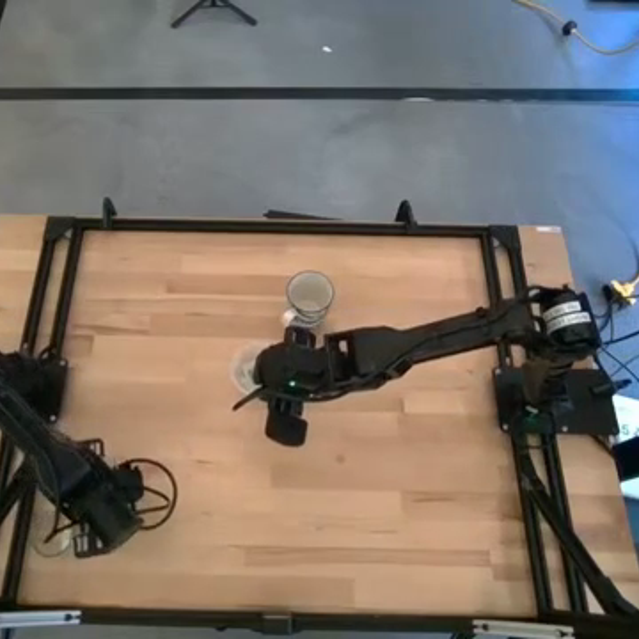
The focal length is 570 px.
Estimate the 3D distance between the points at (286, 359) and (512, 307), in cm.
28.7
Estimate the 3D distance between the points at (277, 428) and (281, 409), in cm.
4.6
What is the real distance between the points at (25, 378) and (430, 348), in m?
0.623
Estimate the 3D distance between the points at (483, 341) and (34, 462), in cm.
57.6
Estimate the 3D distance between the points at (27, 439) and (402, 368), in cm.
48.1
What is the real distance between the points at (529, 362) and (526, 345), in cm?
25.5
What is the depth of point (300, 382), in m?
0.756
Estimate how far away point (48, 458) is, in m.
0.713
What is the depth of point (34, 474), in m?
0.708
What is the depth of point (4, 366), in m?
0.849
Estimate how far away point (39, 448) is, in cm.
70.9
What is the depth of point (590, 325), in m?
0.680
